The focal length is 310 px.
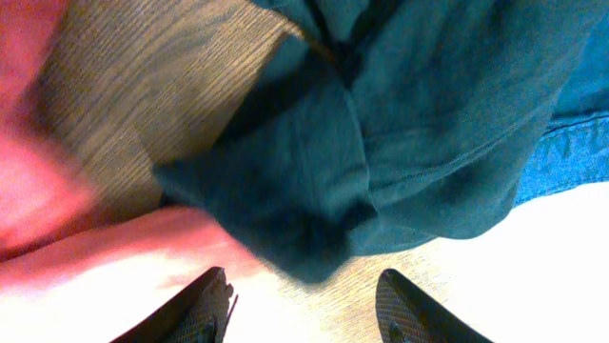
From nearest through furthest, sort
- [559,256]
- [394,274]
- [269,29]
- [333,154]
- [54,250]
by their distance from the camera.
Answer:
[394,274] < [333,154] < [269,29] < [559,256] < [54,250]

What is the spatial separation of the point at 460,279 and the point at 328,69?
158 mm

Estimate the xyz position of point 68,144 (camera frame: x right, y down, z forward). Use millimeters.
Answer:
(-148, -17, 194)

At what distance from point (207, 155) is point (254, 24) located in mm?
73

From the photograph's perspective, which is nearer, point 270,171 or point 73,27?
point 270,171

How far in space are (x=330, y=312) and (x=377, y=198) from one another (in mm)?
125

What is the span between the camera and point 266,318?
0.225 meters

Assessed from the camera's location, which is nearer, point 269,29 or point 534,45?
point 534,45

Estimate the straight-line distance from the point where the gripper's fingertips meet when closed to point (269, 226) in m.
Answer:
0.041

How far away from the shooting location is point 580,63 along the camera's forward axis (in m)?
0.134

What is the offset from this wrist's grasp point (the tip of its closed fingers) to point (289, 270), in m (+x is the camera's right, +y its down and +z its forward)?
(-0.005, 0.008, 0.039)

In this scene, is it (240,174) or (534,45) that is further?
(240,174)

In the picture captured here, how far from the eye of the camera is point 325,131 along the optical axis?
128mm

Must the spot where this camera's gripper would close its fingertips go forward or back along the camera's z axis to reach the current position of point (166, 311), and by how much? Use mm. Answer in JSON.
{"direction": "back", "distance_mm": 30}

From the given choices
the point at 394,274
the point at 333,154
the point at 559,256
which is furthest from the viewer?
the point at 559,256

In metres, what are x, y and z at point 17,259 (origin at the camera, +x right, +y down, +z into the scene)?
(-0.207, 0.065, 0.224)

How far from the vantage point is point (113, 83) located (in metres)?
0.178

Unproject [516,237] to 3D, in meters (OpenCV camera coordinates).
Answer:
(0.130, 0.041, 0.186)

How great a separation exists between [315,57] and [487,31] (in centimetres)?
7.8

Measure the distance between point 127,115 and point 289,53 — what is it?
10.5cm

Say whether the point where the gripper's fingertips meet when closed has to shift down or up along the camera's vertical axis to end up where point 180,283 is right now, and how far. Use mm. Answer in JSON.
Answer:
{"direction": "down", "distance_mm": 43}

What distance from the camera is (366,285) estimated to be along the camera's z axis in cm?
20.8

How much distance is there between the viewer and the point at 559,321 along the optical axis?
0.660 ft

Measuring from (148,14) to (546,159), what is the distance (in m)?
0.214

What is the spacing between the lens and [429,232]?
5.12 inches

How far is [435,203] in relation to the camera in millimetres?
125

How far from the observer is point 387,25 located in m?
0.118
